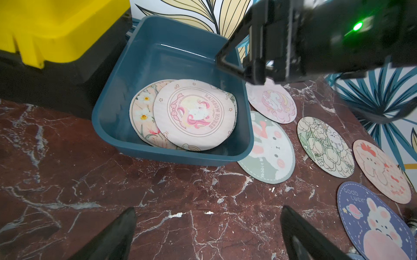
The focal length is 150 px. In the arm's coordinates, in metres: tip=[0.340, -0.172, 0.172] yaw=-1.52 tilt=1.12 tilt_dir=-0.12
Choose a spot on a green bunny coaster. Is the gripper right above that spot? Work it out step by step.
Green bunny coaster: pixel (268, 149)
Spot straight below the gripper: (174, 227)
Error right in the picture ≈ 0.201 m
Error up in the picture ≈ 0.151 m
Picture right, in the arm's axes = (cos(yaw), sin(yaw)) = (cos(-1.52), sin(-1.52)) = (0.051, -0.999)
Picture up, in the arm's axes = (-sin(yaw), cos(yaw)) = (0.999, 0.051)
Move = error right × picture right + error up × picture up = 0.201 × (0.051, -0.999) + 0.151 × (0.999, 0.051) = (0.161, -0.193) m
Goal = tip + move = (0.340, -0.172) + (0.161, -0.193) = (0.501, -0.365) m
Distance to move = √(0.161² + (-0.193)²) = 0.251 m
Lined up (within 0.02 m)? 0.251 ≥ 0.02, so no
